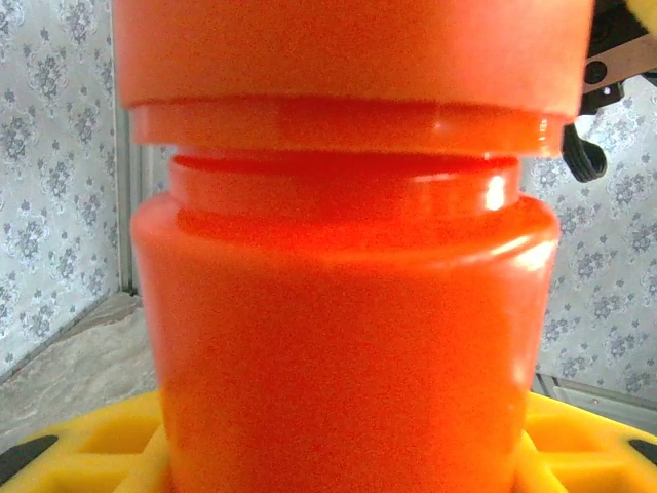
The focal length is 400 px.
* **distance between the spot at column 161, row 80 and the spot at column 254, row 408 (inches):** 1.6
* **Euclidean distance the spot at column 552, row 318 to the spot at column 105, row 265 (inches):** 30.5
* **depth to the spot at column 105, row 265 (inches):** 26.9
* **range the spot at column 87, row 255 to the spot at column 24, row 97 (inches):** 10.1
* **range to the spot at column 87, row 255 (inches):** 25.0
* **the spot at column 254, row 408 vs the spot at column 24, row 97 farther:** spot at column 24, row 97
